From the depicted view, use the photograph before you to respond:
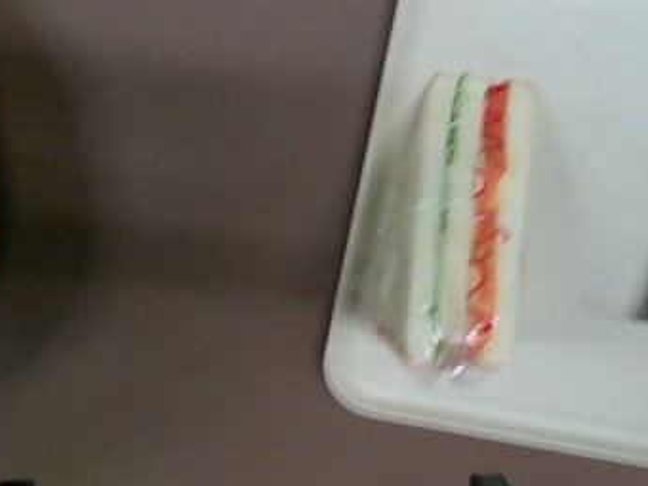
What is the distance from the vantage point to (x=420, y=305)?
31.0 cm

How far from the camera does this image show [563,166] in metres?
0.38

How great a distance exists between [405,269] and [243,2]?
152 millimetres

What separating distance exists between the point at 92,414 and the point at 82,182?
0.484ft

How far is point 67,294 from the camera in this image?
0.42 meters

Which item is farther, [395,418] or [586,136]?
[395,418]

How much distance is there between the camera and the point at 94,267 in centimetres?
41.7

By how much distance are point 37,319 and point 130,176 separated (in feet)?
0.35

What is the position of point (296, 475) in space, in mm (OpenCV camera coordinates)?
(-17, 144, 460)

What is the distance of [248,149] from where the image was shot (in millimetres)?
387

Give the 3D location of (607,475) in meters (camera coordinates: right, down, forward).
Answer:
(0.173, 0.142, 0.444)

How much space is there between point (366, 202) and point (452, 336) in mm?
111

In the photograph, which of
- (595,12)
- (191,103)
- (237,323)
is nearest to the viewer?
(595,12)

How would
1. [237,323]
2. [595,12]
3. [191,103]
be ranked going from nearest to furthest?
[595,12] → [191,103] → [237,323]

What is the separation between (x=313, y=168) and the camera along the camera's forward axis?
388mm

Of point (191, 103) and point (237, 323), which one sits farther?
point (237, 323)

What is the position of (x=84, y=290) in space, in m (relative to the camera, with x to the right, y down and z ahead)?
(-0.135, 0.027, 0.423)

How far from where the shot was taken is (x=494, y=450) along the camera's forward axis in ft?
1.46

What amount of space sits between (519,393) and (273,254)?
0.539 feet

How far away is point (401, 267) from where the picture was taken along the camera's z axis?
0.34 meters

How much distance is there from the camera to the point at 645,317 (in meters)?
0.40

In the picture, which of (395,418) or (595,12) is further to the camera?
(395,418)

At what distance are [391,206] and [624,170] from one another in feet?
0.40
